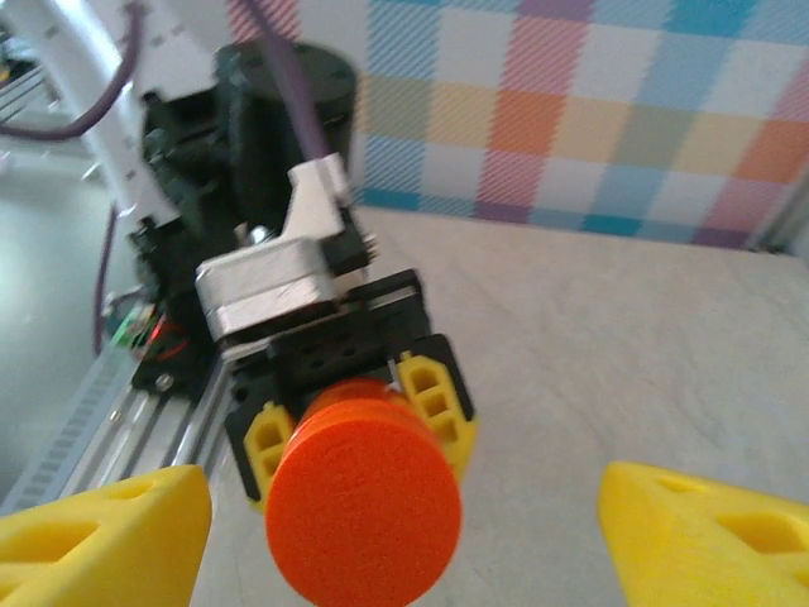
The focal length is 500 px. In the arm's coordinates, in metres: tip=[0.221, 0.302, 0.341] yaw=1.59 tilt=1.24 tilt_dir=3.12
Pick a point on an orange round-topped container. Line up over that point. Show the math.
Orange round-topped container: pixel (363, 511)
Where the gripper would land: (388, 554)
Error right in the image ≈ -0.007 m
Error up in the image ≈ 0.007 m
Image right, in the arm's axes = (cos(yaw), sin(yaw)) = (cos(1.59), sin(1.59)) = (-0.019, 1.000)
Image up, in the arm's axes = (-sin(yaw), cos(yaw)) = (-1.000, -0.019)
Move = error right × image right + error up × image up = -0.007 × (-0.019, 1.000) + 0.007 × (-1.000, -0.019) = (-0.007, -0.007) m
New position = tip + move = (0.221, 0.302) + (-0.007, -0.007) = (0.214, 0.295) m
Distance to move = √((-0.007)² + (-0.007)²) = 0.010 m
Lined up to begin with (within 0.02 m)? 0.010 < 0.02, so yes
